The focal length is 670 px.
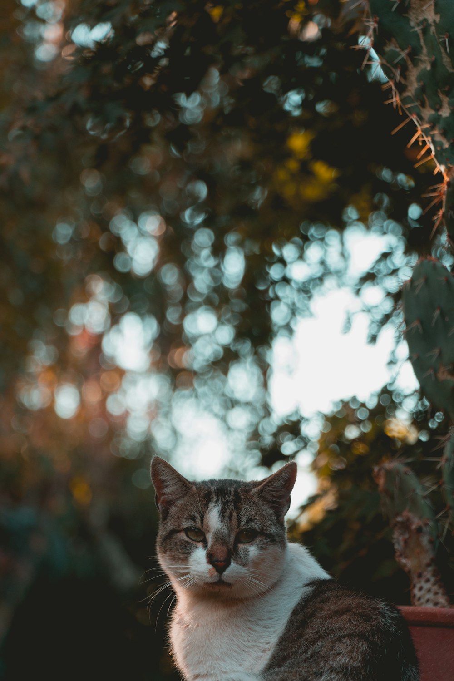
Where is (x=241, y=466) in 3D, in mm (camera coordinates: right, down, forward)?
(100, 881, 4648)

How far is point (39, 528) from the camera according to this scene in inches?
285

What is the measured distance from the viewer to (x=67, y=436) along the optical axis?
7691mm

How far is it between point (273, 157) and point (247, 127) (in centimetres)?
26

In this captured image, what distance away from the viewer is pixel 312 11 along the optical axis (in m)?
2.89

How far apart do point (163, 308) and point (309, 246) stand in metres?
2.97

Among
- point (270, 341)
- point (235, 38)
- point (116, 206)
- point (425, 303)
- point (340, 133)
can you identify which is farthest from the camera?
point (116, 206)

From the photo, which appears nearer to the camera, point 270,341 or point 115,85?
point 115,85

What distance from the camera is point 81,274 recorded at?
5.81 meters

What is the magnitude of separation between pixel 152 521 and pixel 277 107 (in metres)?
6.23

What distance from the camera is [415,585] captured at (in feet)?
7.78

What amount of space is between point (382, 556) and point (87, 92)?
239cm

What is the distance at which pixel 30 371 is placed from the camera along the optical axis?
6926mm

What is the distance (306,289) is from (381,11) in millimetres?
1855

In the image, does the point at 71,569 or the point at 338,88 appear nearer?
the point at 338,88

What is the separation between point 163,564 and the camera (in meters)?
2.26

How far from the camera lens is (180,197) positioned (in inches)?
220

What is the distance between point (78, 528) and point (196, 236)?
4628mm

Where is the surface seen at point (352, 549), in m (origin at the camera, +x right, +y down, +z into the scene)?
(0.55, 0.92, 2.94)

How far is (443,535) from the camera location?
230 cm

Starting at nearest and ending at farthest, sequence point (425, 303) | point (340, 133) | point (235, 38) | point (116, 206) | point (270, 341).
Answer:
1. point (425, 303)
2. point (235, 38)
3. point (340, 133)
4. point (270, 341)
5. point (116, 206)

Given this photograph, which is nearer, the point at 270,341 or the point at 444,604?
the point at 444,604

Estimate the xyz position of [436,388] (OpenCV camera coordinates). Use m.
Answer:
(0.66, 0.15, 2.09)
